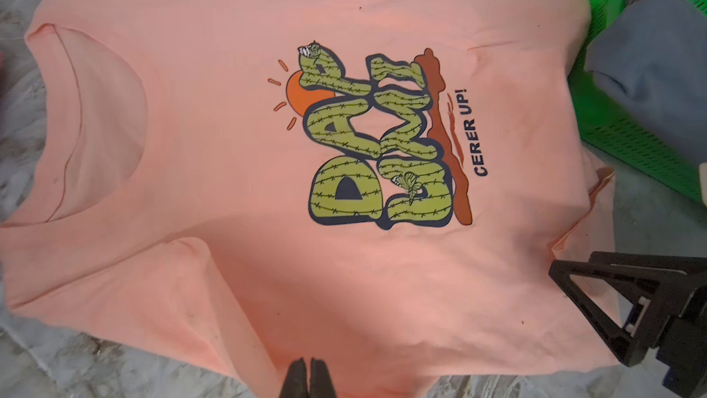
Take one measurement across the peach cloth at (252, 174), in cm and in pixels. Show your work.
Actual size ≈ 56.3 cm
Endpoints: (47, 142), (612, 231)
Apparent size = √((612 − 47)² + (231 − 142)²) = 572 px
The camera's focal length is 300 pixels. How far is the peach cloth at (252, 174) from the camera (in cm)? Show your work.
Depth = focal length × actual size ÷ apparent size = 300 × 56.3 ÷ 572 = 29.5 cm
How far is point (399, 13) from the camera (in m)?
0.373
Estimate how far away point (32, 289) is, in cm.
21.6
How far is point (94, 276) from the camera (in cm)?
22.8
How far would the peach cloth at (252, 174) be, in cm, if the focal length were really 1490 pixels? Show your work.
Depth = focal length × actual size ÷ apparent size = 1490 × 56.3 ÷ 572 = 146.7 cm
